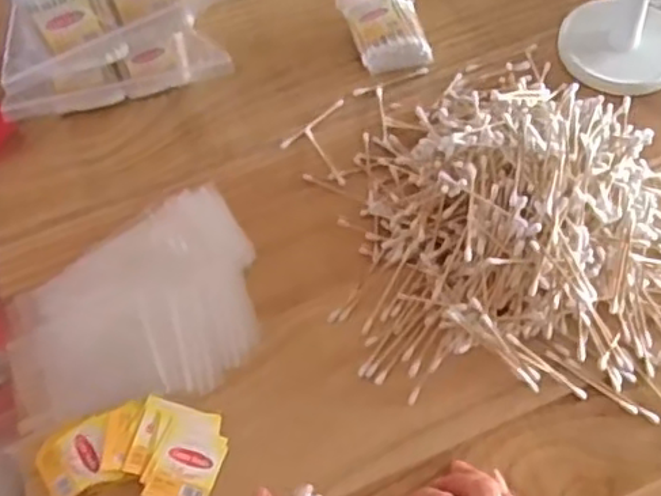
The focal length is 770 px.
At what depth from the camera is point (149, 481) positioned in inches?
20.55

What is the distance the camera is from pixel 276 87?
703 millimetres

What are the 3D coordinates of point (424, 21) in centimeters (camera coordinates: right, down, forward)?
(9.1, -22.1, 72.5)

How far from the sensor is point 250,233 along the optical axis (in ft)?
1.985

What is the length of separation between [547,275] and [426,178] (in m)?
0.118

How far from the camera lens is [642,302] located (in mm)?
533

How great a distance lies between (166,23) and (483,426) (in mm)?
401

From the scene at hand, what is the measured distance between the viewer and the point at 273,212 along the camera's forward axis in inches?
24.25

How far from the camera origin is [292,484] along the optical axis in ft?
1.709

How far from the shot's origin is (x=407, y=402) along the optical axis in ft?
1.743

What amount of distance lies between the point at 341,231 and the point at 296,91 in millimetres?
167

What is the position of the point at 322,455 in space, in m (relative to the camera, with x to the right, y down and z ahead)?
(-0.003, 0.136, 0.527)

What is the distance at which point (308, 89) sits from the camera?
70.2cm

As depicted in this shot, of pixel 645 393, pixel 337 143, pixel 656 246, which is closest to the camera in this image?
pixel 645 393

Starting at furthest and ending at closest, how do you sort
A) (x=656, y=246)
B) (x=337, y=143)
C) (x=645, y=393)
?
(x=337, y=143)
(x=656, y=246)
(x=645, y=393)

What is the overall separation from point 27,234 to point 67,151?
0.079 metres

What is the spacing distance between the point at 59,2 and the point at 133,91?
12.9 cm

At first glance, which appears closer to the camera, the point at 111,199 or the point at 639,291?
the point at 639,291

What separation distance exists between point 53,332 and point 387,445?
233 millimetres

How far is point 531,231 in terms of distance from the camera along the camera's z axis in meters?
0.490

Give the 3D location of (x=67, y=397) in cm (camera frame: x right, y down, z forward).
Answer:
(-17.0, 9.6, 54.7)

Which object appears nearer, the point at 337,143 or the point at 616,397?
the point at 616,397
